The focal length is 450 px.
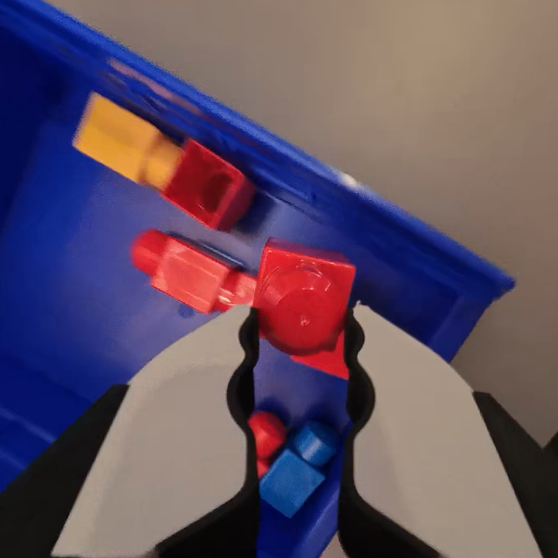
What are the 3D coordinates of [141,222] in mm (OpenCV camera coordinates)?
(-86, -32, 299)

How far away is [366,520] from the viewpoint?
0.210ft

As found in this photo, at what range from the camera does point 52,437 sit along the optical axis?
265 millimetres

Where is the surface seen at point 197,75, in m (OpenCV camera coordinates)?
(-0.046, -0.117, 0.291)

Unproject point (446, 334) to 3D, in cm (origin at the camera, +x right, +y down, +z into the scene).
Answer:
(9.1, 3.1, 23.2)

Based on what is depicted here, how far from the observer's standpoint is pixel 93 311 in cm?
30.7

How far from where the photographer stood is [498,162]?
0.884ft

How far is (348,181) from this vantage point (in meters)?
0.180

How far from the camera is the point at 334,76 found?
28.0 centimetres

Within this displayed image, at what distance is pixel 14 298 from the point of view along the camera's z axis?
314 millimetres

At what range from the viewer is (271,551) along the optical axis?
253mm

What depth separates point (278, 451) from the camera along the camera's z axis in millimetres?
287
